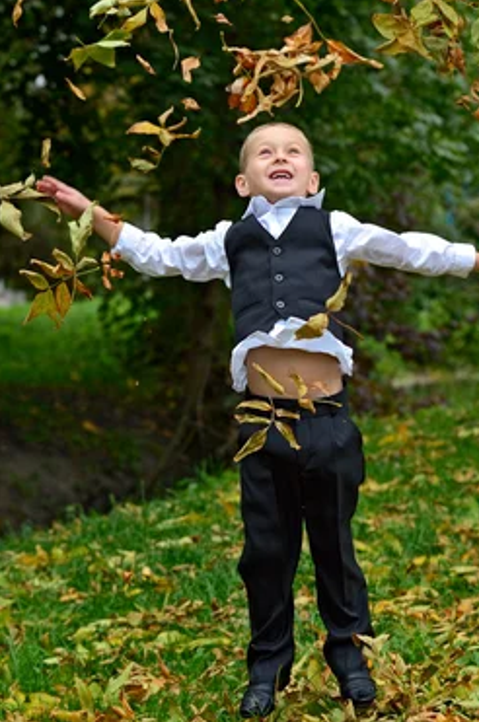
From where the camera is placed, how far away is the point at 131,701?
4.54m

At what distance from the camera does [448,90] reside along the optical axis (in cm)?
1199

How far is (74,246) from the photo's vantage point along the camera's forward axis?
12.2 ft

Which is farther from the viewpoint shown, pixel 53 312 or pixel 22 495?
pixel 22 495

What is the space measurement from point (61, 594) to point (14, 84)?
22.7 ft

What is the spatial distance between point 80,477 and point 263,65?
870cm

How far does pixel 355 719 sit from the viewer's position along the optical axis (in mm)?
3987

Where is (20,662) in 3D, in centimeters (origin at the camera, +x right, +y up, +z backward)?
(-81, -111, -517)

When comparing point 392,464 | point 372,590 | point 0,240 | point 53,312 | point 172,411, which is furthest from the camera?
point 0,240

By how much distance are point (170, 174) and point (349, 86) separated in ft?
7.20

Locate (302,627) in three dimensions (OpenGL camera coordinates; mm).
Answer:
(238, -1000, -5227)

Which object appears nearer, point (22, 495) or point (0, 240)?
point (22, 495)

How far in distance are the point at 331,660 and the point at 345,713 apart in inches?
6.3

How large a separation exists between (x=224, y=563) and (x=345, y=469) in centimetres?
252

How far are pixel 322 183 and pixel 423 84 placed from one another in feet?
5.18

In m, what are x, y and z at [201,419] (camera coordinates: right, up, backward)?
(-0.33, -0.51, -12.15)

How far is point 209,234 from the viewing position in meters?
4.15

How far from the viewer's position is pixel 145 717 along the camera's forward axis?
170 inches

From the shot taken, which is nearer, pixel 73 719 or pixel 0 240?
pixel 73 719

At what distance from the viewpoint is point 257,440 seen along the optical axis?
12.4 ft

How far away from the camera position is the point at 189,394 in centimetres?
1209

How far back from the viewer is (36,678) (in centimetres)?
500

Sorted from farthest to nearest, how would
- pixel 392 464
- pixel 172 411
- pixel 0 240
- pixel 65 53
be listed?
pixel 0 240 > pixel 172 411 > pixel 65 53 > pixel 392 464
